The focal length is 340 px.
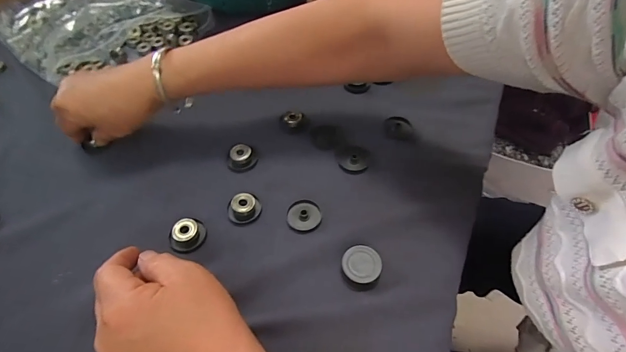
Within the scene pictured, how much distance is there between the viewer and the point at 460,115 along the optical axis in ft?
1.292

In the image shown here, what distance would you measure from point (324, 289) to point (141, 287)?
131 millimetres

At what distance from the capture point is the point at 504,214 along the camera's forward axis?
431mm

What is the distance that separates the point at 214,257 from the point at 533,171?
0.698 meters

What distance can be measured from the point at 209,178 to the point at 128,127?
0.090 meters

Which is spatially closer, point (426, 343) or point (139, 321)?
point (139, 321)

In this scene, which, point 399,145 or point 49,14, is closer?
point 399,145

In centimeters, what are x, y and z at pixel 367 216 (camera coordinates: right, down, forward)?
(5.0, 3.7, 30.9)

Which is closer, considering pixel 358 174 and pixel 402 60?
pixel 402 60

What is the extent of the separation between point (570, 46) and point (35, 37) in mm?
645

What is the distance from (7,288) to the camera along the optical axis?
28.6cm

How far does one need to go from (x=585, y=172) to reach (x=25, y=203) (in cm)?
46.8

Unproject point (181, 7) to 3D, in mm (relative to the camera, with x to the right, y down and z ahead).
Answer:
(-206, -262, 529)

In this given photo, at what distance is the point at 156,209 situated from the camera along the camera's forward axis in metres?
0.325

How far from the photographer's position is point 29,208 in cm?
33.3

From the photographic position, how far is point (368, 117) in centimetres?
39.9

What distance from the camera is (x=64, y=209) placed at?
1.084 feet

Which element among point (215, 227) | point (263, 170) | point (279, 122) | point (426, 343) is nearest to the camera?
point (426, 343)

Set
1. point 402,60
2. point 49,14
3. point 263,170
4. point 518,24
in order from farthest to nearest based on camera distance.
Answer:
point 49,14, point 263,170, point 402,60, point 518,24

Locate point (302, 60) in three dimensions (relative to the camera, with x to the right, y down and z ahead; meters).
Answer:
(-0.009, -0.102, 0.299)

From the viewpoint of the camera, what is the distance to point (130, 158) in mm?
357

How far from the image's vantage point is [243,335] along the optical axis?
21.6 cm

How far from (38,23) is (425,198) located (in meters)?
0.612
